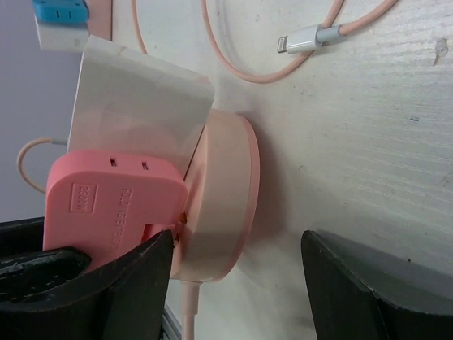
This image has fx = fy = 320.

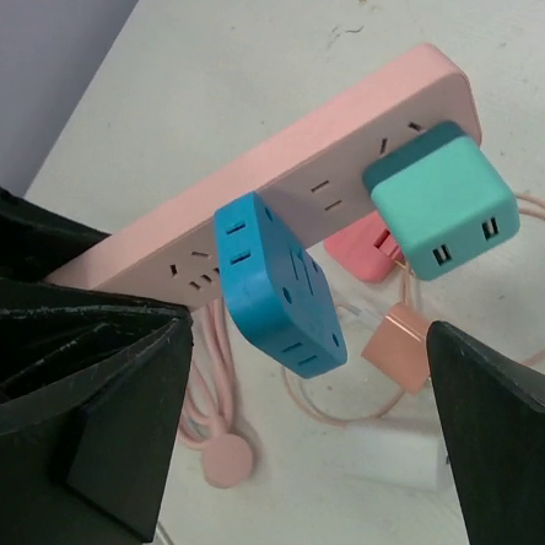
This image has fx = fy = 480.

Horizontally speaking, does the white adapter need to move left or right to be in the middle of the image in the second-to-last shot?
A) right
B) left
A) right
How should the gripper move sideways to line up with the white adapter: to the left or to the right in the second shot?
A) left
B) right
B) right
